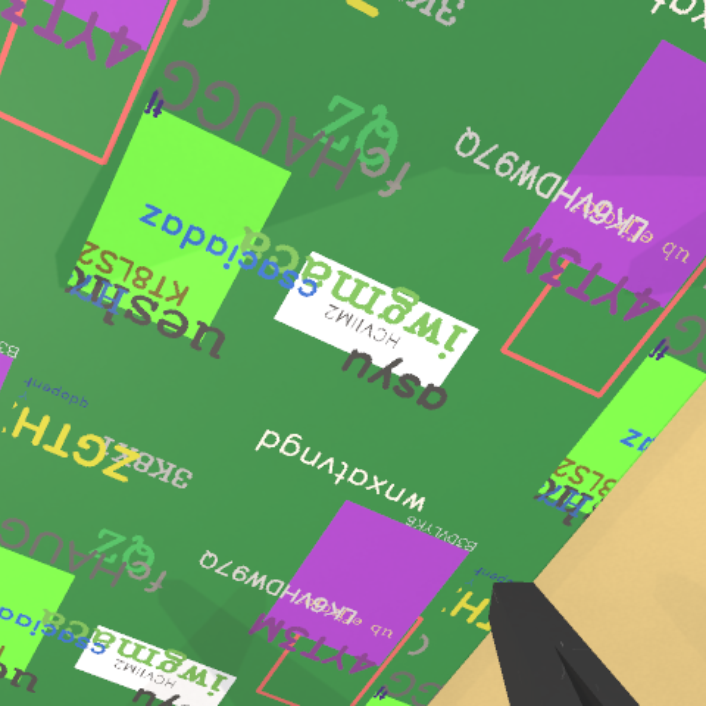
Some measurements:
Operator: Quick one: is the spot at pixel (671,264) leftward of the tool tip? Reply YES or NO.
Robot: NO.
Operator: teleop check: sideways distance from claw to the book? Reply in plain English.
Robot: That's 0.2 cm right.
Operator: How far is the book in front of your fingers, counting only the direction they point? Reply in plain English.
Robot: Roughly 4.3 cm ahead of the tips.
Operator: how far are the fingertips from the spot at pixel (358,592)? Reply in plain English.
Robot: I'd put it at 6.3 cm.
